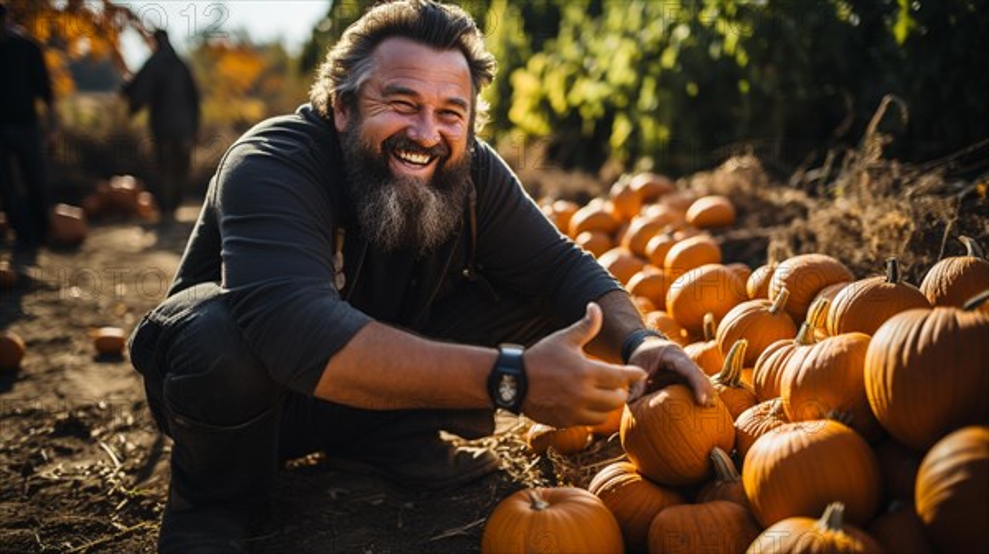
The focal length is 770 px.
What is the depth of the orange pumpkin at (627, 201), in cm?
534.0
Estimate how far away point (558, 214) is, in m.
5.402
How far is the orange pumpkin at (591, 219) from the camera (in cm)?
509.0
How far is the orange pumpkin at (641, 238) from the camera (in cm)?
457.8
